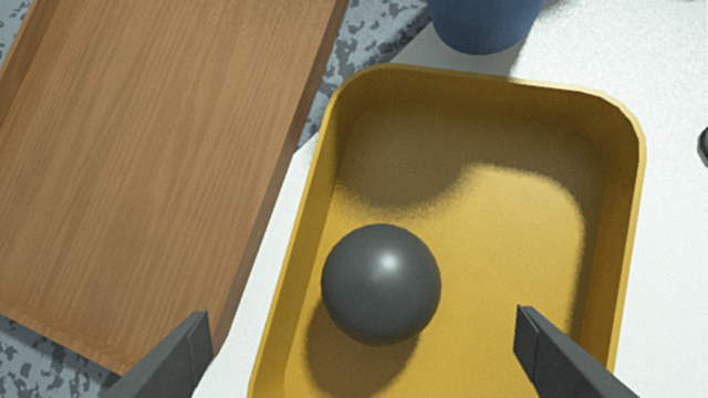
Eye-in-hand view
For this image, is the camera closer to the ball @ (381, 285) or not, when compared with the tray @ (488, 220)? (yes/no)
yes

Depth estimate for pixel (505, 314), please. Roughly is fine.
Close to 19 centimeters.

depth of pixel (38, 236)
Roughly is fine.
Close to 26 centimeters.

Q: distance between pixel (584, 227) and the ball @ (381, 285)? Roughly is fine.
That's roughly 11 centimeters.

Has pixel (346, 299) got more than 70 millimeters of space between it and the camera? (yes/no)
yes

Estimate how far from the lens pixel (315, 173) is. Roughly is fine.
It's 19 centimeters away.

